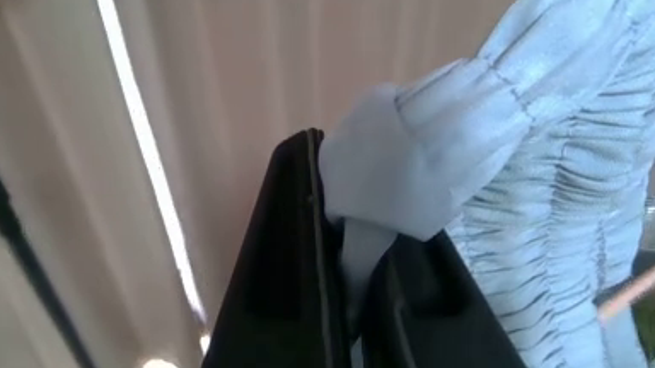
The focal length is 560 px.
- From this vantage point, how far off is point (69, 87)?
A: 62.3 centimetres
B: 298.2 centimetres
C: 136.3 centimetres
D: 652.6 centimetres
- A: 62.3 centimetres
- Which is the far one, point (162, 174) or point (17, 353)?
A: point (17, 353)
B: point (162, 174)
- A: point (17, 353)
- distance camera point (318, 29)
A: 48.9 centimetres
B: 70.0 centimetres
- B: 70.0 centimetres
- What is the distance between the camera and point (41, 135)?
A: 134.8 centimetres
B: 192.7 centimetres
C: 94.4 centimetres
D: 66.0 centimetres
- D: 66.0 centimetres
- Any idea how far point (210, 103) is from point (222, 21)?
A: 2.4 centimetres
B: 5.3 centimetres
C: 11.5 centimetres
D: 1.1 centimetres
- C: 11.5 centimetres
